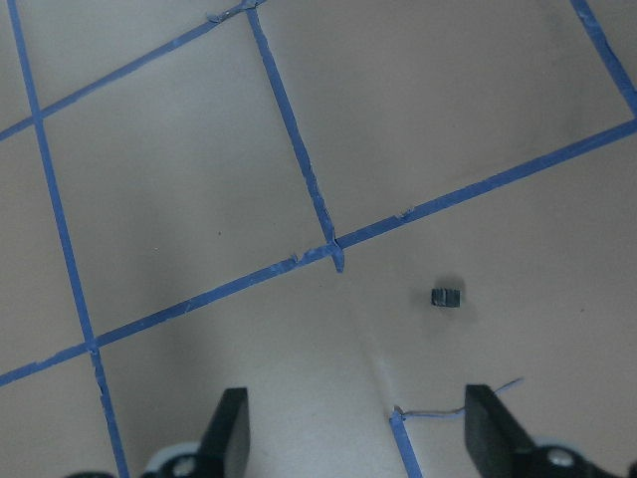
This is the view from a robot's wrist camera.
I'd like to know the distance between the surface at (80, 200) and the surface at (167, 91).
5.3 inches
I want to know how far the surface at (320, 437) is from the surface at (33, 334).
11.5 inches
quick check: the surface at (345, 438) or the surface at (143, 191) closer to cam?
the surface at (345, 438)
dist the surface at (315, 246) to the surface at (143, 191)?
6.8 inches
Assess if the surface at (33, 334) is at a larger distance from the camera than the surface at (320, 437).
yes
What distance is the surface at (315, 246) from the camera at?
15.1 inches
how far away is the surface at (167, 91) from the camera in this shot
17.2 inches
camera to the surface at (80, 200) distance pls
17.6 inches
